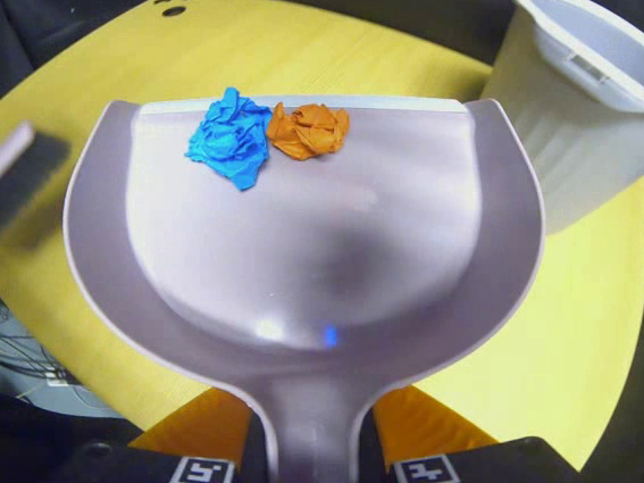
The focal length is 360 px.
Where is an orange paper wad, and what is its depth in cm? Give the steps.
Location: (306, 134)
Edge pixels: (267, 130), (345, 133)
Apparent size = √((345 − 267)² + (133 − 130)²) = 78 px
True size ≈ 3.9 cm
Depth = focal length × true size / apparent size = 360 × 3.9 / 78 = 18.0 cm
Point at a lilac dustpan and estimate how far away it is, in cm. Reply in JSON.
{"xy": [311, 288], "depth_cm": 15.6}
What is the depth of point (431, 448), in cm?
7.5
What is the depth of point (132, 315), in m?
0.12
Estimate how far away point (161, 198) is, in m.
0.17
